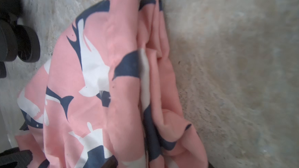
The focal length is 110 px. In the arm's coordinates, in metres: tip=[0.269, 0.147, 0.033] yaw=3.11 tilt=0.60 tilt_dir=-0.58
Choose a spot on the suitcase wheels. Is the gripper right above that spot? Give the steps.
Suitcase wheels: at (23, 45)
Where the gripper would land: (152, 163)
Gap right in the picture ≈ -0.238 m
Gap up in the picture ≈ 0.116 m
Picture right, in the arm's axes = (cos(yaw), sin(yaw)) = (cos(3.11), sin(3.11)) = (-1.000, 0.032)
Picture up, in the arm's axes = (-sin(yaw), cos(yaw)) = (-0.032, -1.000)
Move = gap right × picture right + gap up × picture up = -0.238 × (-1.000, 0.032) + 0.116 × (-0.032, -1.000) = (0.234, -0.124) m
Target = tip + move = (0.269, 0.147) + (0.234, -0.124) = (0.503, 0.023) m
Length of the move = √(0.234² + (-0.124)²) = 0.265 m
Lined up (within 0.02 m)? 0.265 ≥ 0.02, so no
